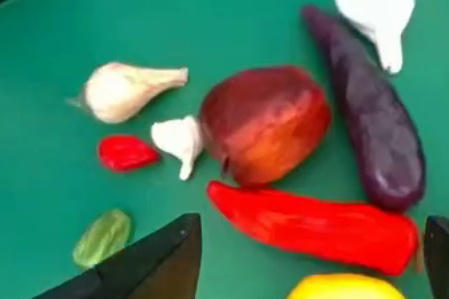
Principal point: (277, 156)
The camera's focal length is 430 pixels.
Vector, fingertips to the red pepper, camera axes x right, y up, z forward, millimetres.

(10, -18, 135)

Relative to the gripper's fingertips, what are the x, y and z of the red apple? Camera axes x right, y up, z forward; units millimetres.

(-18, 31, 130)

